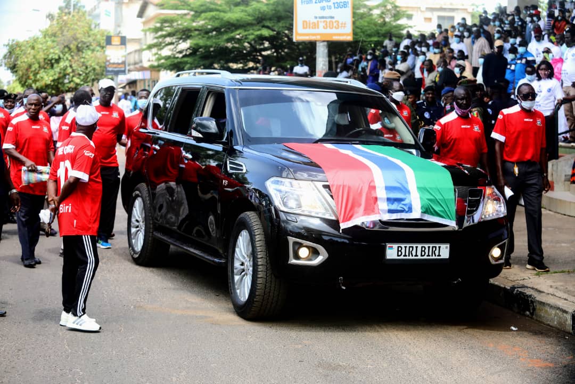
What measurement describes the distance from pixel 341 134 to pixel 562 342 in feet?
8.34

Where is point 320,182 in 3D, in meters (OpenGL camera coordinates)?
(0.24, 0.07, -6.30)

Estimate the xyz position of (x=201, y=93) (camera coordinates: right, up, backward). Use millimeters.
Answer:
(-842, 962, -8406)

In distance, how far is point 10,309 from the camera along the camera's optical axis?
7195mm

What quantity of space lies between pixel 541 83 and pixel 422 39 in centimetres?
985

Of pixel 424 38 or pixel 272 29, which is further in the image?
pixel 272 29

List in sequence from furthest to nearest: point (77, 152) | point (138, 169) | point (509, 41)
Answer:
1. point (509, 41)
2. point (138, 169)
3. point (77, 152)

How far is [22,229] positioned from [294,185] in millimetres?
4428

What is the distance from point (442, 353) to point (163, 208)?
369 cm

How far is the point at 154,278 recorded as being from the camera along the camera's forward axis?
8.70 metres

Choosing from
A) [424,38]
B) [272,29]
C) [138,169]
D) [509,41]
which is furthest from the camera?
[272,29]

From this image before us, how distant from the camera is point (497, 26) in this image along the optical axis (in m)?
23.6

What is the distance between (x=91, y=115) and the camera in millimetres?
6641

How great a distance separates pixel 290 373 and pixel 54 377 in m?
1.46

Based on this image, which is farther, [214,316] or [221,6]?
[221,6]

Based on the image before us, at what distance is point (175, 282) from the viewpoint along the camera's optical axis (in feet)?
27.9

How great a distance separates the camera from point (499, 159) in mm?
8719

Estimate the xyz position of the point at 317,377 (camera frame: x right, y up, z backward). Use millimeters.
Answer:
(187, -1154, -5336)

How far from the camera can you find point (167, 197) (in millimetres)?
8578

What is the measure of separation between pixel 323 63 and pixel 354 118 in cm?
1104

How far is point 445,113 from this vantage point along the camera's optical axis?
1237cm

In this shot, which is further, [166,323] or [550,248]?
[550,248]

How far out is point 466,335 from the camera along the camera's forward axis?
665 cm
